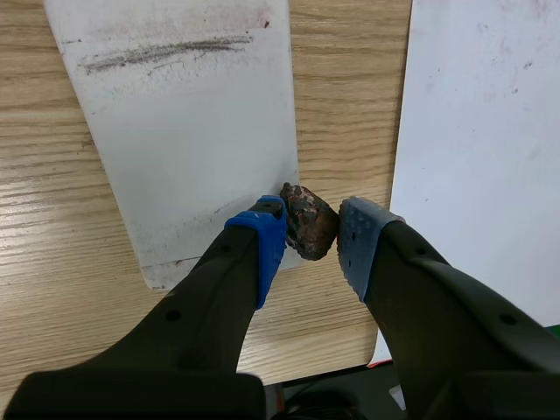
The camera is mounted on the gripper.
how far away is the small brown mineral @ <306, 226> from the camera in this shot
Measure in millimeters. 132 millimetres
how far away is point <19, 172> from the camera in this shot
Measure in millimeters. 111 millimetres
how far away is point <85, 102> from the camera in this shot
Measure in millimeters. 94 millimetres
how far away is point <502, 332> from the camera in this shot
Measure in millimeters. 70 millimetres
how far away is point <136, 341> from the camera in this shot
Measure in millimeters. 71 millimetres
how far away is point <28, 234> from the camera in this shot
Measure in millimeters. 122 millimetres
